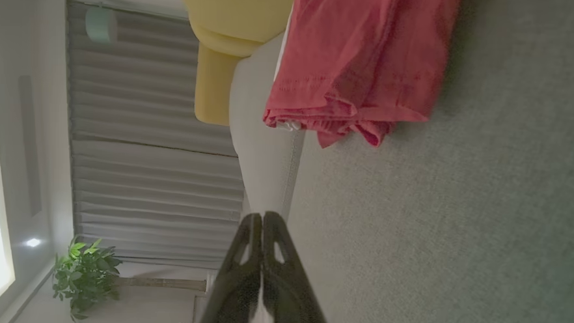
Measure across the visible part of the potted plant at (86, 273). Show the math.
Physical size ~ 77.1 cm
Edges: (84, 318), (88, 245)
Size in pixels = sqrt((88 - 84)**2 + (318 - 245)**2) = 73 px
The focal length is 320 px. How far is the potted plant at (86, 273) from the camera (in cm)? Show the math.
Distance from the camera = focal length * physical size / size in pixels = 320 * 77.1 / 73 = 338.0 cm
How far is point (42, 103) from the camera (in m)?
3.49
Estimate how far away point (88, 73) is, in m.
3.51
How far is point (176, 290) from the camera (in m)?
3.87
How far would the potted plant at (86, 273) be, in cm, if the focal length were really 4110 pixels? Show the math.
Distance from the camera = focal length * physical size / size in pixels = 4110 * 77.1 / 73 = 4340.8 cm
